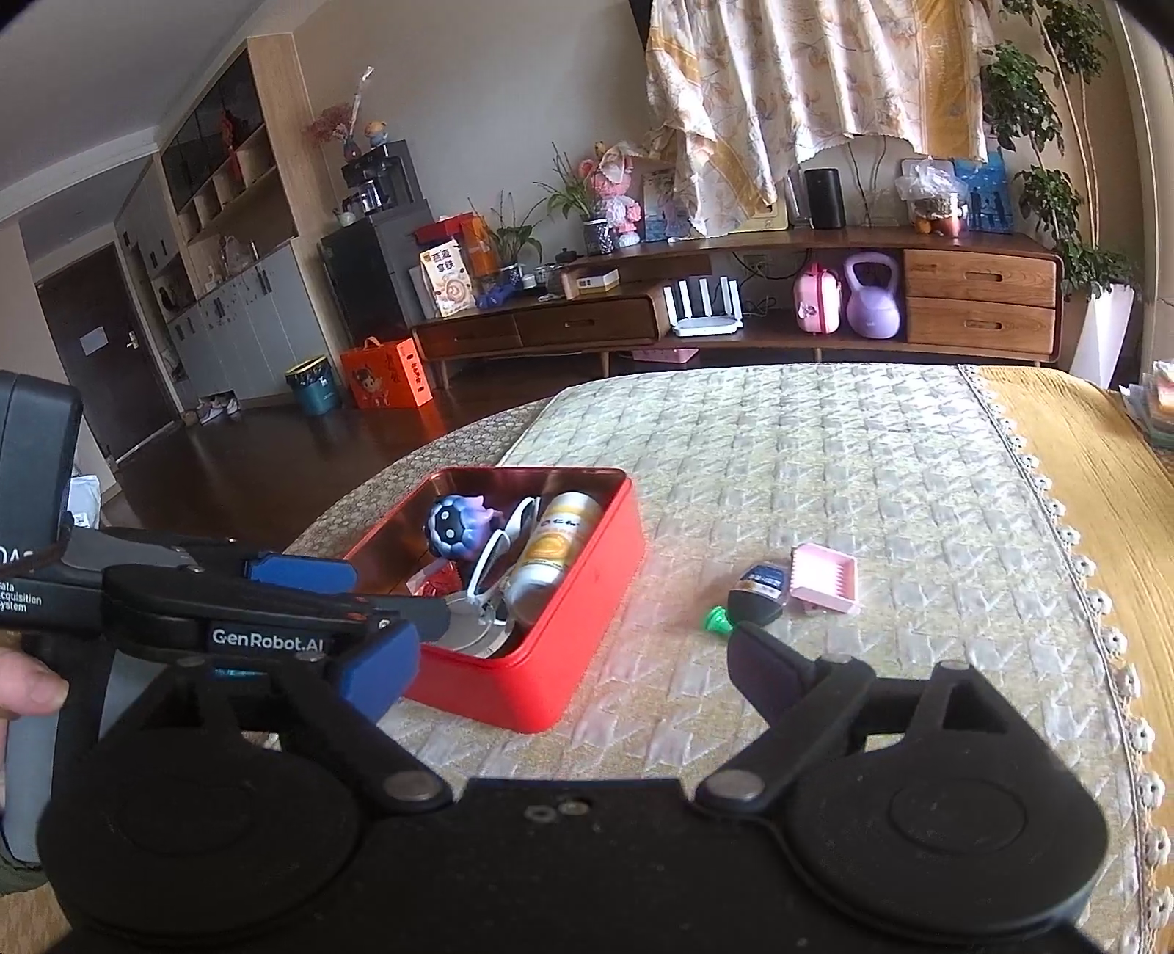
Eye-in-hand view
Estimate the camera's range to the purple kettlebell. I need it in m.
~1.389m.
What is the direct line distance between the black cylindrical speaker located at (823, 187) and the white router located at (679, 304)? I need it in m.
~0.676m.
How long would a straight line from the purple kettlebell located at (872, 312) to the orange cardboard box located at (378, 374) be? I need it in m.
~2.057m.
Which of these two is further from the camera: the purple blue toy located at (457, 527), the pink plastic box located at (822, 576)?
The purple blue toy.
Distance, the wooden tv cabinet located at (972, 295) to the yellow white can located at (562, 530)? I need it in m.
~1.538m.
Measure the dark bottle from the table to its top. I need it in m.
~0.016m.
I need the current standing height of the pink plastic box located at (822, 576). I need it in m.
~0.019m.
